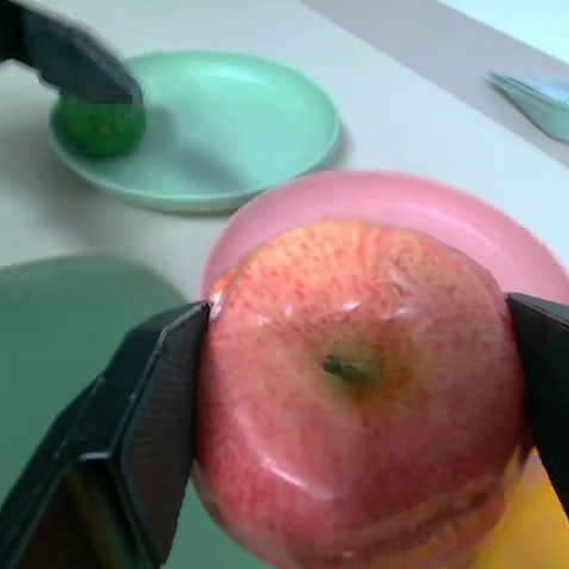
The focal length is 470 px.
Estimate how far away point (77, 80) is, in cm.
19.2
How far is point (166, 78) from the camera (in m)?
0.369
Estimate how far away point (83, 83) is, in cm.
19.3
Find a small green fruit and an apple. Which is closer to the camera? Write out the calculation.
Small green fruit: pixel (100, 125), depth ≈ 28.8 cm
Apple: pixel (357, 387), depth ≈ 8.2 cm
Compare the depths: 8.2 < 28.8
Closer: apple
